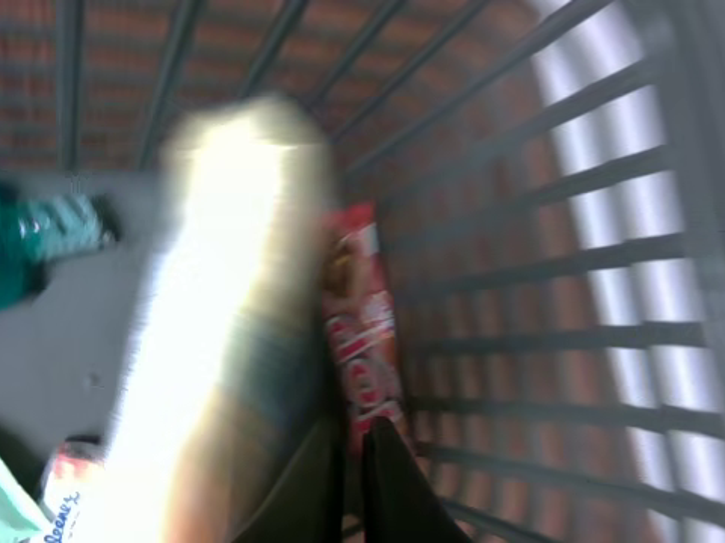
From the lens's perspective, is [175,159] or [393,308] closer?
[175,159]

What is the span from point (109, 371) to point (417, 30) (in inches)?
9.13

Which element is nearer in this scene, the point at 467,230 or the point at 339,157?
the point at 467,230

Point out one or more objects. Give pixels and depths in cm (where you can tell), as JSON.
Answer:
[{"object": "red printed snack packet", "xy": [360, 323], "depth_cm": 32.1}, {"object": "blurred pale long package", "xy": [227, 319]}]

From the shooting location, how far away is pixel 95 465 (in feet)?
0.78

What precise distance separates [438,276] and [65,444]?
0.22m

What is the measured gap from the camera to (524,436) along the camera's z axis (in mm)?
253

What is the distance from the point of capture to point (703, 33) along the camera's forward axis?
0.17 metres

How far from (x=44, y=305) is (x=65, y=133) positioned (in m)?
0.09

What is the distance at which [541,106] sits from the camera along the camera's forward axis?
8.60 inches

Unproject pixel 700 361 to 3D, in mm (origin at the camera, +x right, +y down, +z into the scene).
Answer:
(128, 34, 188)

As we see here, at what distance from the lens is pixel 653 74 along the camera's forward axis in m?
0.18

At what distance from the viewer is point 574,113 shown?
208 millimetres

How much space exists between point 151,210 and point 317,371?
0.468 ft

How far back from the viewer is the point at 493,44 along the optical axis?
214mm

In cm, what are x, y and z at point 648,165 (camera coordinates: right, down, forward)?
(11.1, -4.1, 19.2)

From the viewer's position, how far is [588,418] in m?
0.23

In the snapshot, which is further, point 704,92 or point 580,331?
point 580,331
